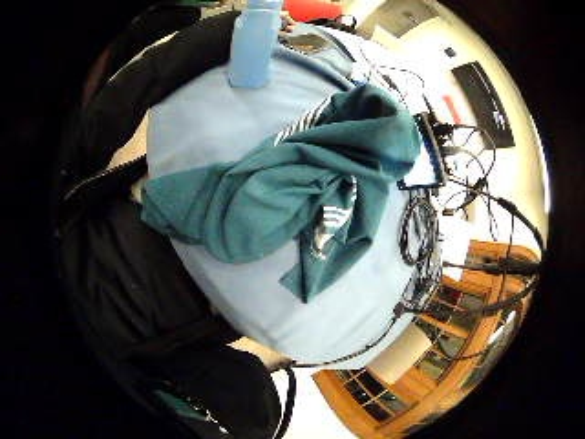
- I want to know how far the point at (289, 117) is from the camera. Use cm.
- The point at (289, 117) sits about 19.1 centimetres away.
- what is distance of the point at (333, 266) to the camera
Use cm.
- Roughly 19.1 centimetres.
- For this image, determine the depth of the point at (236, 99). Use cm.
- The depth is 16.7 centimetres.
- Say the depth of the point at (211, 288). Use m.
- Somewhere near 0.146 metres.
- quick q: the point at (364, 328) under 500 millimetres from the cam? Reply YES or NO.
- YES
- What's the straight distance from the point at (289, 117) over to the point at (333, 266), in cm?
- Straight line: 23.0 centimetres.
